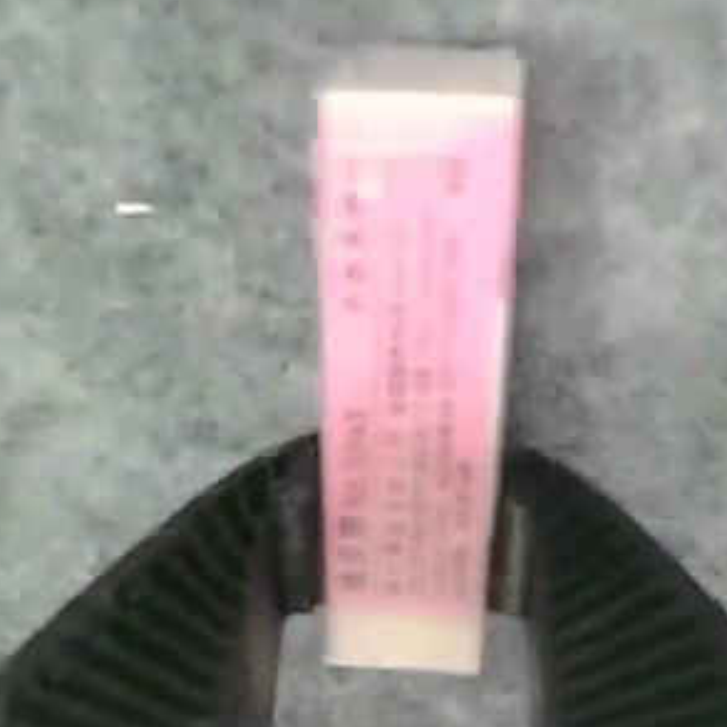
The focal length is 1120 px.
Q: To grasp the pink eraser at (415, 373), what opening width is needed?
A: I'd say 1.7 cm.
